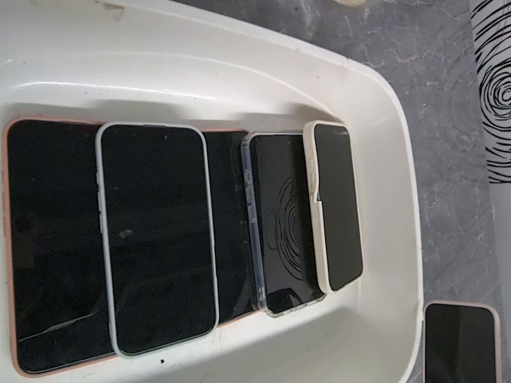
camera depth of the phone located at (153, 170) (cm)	25.2
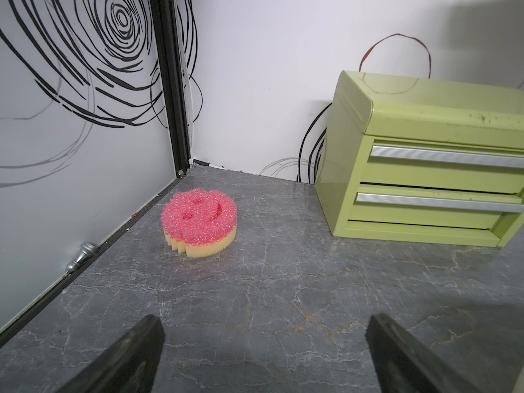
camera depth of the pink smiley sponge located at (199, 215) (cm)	29.4
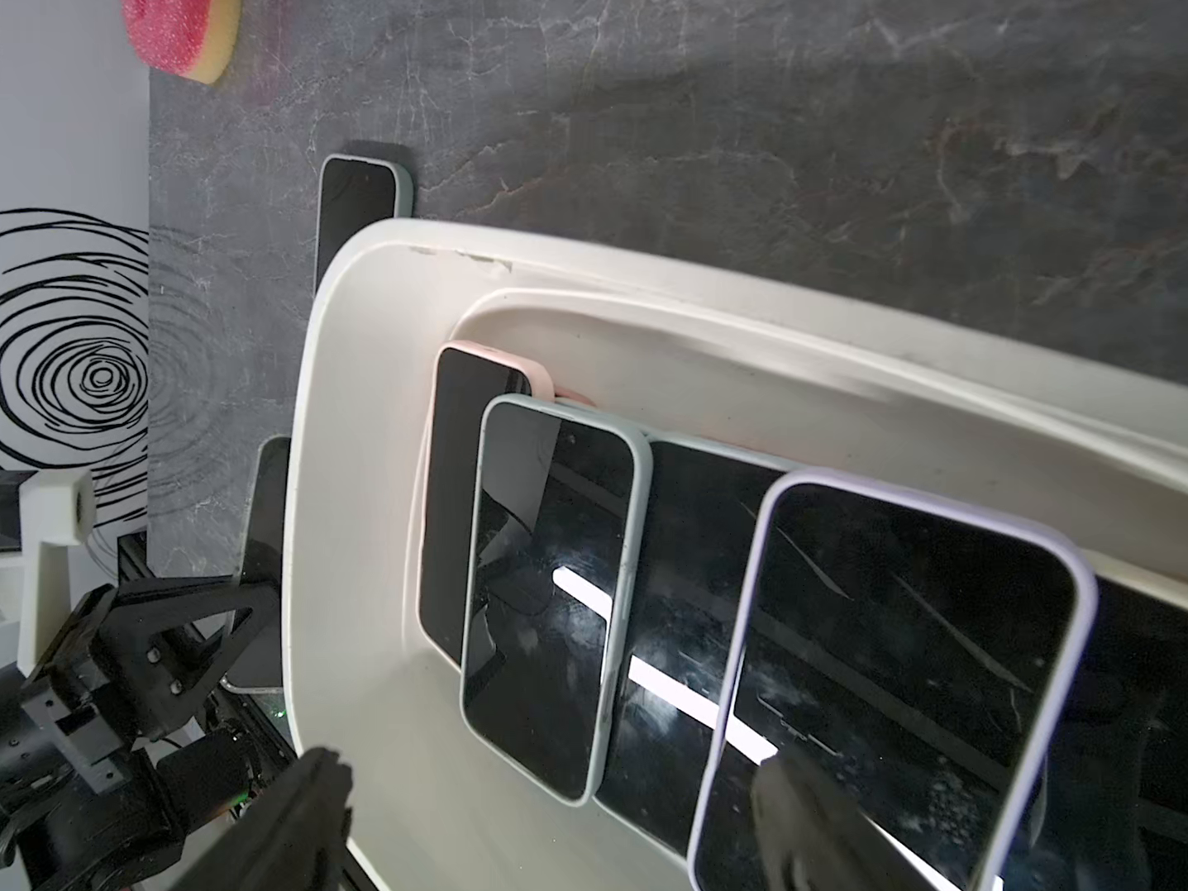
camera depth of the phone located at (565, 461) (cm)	20.4
